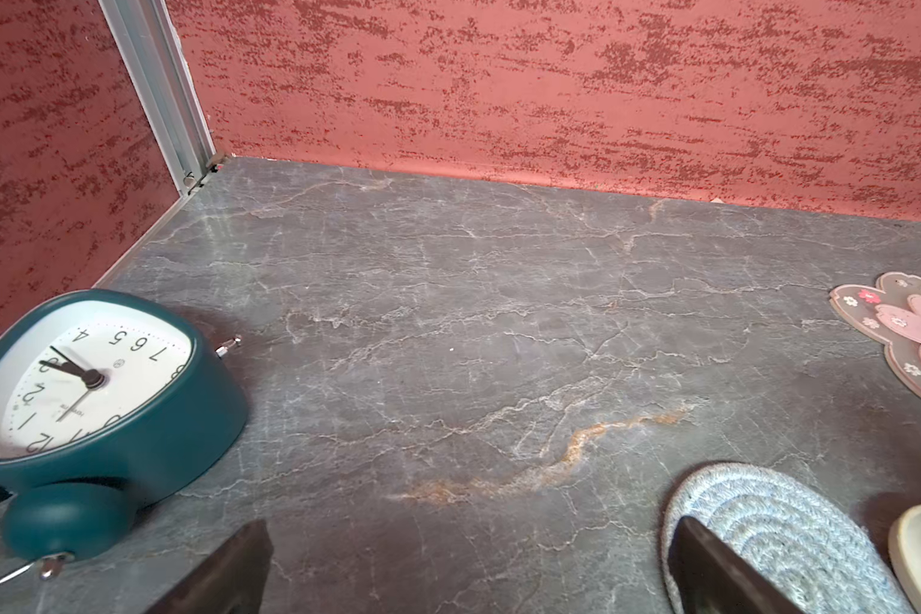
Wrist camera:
Prompt: Pulling the spiral coaster at pixel (x=800, y=542) toward the side edge of the photo it's closest to: left or right?
Response: right

Prompt: If a hook dragged the teal alarm clock horizontally until it lined up with the picture's centre, would it move left or right?
Response: right

Prompt: Nudging the teal alarm clock sideways with fingers on its left side in the camera's view: toward the gripper or away from the gripper?
Response: toward the gripper

